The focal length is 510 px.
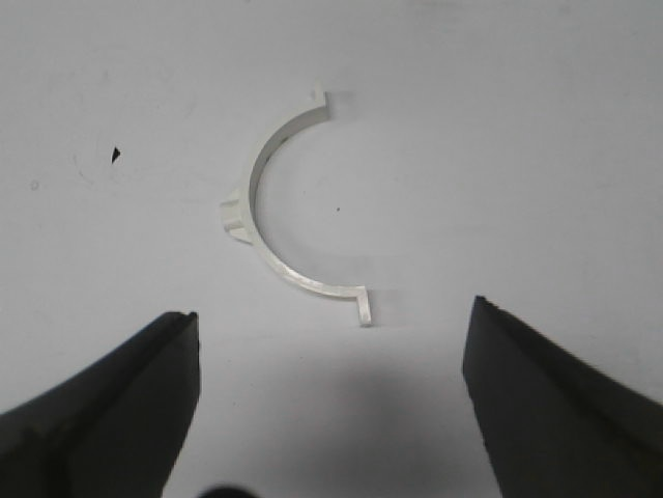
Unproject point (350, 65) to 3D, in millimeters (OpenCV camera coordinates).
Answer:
(12, -104, 332)

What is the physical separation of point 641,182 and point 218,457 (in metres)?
0.287

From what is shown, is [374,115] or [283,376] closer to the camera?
[283,376]

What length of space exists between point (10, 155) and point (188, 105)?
0.369 ft

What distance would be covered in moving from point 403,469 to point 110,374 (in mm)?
222

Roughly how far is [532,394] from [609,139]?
27.2cm

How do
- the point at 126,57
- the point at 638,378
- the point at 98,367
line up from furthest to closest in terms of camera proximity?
the point at 126,57, the point at 638,378, the point at 98,367

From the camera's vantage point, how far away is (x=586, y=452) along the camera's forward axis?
0.241 ft

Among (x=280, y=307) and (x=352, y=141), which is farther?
(x=352, y=141)

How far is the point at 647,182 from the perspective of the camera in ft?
0.997

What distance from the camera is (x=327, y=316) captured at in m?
0.289

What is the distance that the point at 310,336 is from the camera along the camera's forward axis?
11.26 inches

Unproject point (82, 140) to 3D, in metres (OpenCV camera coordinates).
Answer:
(-0.156, -0.053, 0.320)

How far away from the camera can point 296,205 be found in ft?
1.007

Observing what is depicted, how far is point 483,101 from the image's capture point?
32.2 cm

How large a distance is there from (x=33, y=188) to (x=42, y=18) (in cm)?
12.3

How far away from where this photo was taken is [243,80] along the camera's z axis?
12.99 inches

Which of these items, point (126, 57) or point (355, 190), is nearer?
point (355, 190)

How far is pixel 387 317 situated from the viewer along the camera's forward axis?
0.943 ft

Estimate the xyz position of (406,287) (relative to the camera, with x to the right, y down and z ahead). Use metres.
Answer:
(0.043, 0.036, 0.292)

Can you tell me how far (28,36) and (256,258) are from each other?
219 mm

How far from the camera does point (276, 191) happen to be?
1.016ft

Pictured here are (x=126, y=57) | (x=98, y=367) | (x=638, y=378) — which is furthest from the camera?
(x=126, y=57)
